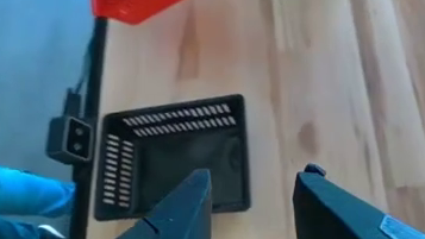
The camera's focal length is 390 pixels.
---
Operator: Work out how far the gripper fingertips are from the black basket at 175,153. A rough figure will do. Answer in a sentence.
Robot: From the fingertips, the distance to the black basket at 175,153 comes to 13 inches.
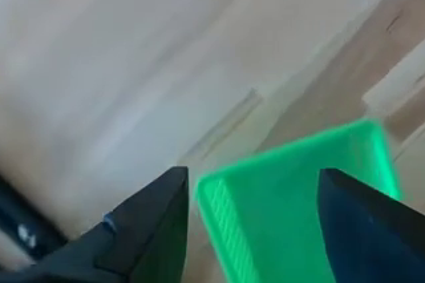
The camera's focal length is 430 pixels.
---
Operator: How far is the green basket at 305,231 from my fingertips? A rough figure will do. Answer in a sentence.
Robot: The gap between the jaw tips and the green basket at 305,231 is about 9 inches.
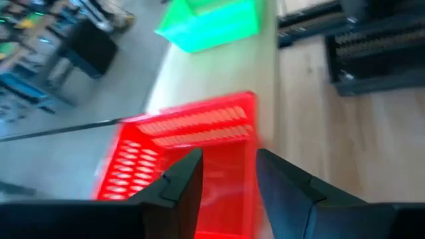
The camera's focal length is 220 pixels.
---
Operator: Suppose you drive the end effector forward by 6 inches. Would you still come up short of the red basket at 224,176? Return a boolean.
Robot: False
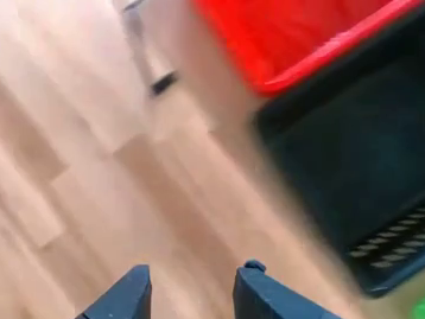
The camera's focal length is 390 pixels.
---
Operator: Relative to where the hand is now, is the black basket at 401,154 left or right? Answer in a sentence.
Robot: The side of the gripper that the black basket at 401,154 is on is the right.
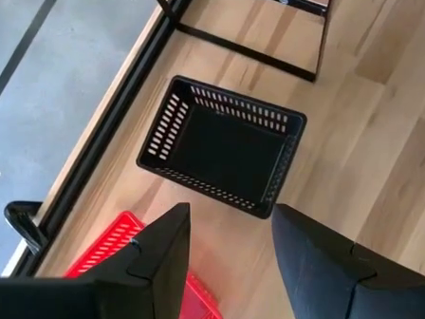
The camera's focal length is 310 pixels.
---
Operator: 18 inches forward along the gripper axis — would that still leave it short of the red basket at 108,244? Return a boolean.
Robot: False
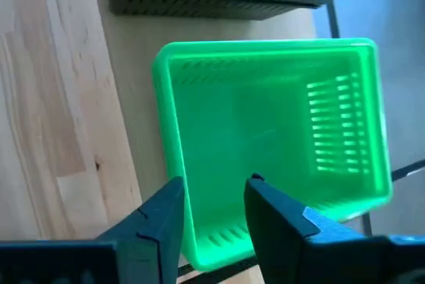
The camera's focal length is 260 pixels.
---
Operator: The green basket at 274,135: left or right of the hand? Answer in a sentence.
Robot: Aligning the TCP with the green basket at 274,135 requires a shift to the right.
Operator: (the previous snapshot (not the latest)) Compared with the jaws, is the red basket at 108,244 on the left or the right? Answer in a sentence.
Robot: Compared with the jaws, the red basket at 108,244 is off to the left.
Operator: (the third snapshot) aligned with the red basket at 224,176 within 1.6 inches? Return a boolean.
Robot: False
